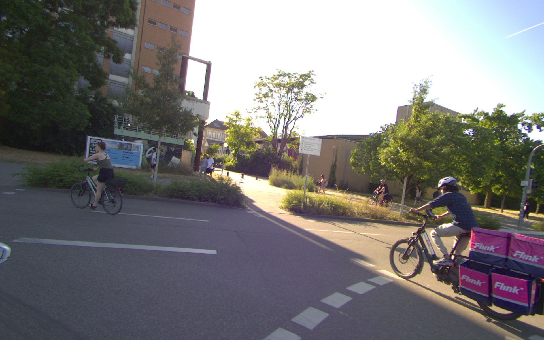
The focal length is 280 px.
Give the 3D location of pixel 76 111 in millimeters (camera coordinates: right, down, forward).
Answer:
(-13872, -4473, 19747)

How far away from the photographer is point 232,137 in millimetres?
49362

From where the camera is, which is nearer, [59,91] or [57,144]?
[59,91]

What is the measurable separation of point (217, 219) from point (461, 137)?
1990 centimetres

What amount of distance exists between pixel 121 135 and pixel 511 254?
2157cm

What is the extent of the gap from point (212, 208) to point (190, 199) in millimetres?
1245

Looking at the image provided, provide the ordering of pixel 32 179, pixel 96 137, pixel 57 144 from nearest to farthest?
pixel 32 179 → pixel 96 137 → pixel 57 144

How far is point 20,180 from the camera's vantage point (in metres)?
10.9

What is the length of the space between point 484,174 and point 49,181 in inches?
988

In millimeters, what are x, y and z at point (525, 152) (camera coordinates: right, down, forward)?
(26188, -2482, 29030)

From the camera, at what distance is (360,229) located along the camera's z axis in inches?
407

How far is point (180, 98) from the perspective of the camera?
11.0 metres

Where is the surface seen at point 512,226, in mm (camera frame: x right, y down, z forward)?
(16535, 3243, 19347)

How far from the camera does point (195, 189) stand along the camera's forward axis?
1138 centimetres

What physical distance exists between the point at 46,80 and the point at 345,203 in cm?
1978

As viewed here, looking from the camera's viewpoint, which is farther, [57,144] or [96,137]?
[57,144]

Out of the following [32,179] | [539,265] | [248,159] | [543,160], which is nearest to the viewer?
[539,265]

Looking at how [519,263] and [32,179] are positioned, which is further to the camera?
[32,179]

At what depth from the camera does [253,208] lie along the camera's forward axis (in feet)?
39.3

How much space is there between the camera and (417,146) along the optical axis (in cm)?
1433

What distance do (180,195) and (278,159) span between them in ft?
113

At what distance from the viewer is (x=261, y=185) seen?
2370 centimetres

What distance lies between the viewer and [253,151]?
4778 centimetres
